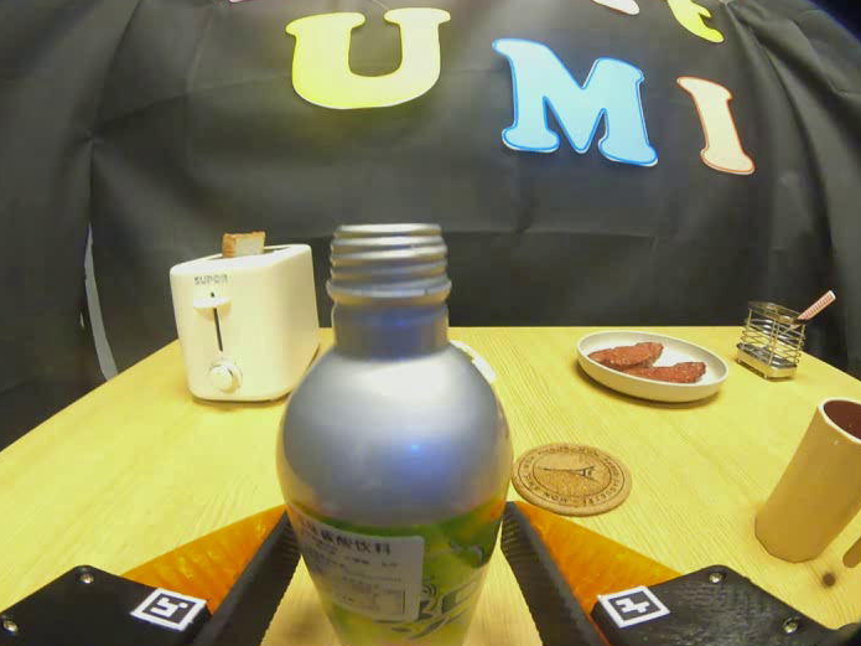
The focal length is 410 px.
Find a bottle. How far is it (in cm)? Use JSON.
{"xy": [394, 445], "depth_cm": 8.3}
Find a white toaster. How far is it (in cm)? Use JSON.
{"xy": [245, 306], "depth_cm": 32.8}
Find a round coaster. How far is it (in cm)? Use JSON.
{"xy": [570, 476], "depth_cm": 25.6}
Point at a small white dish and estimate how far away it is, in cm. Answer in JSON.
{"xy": [674, 393], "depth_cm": 33.9}
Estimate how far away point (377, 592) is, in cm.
9.5
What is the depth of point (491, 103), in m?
0.552
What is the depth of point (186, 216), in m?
0.586
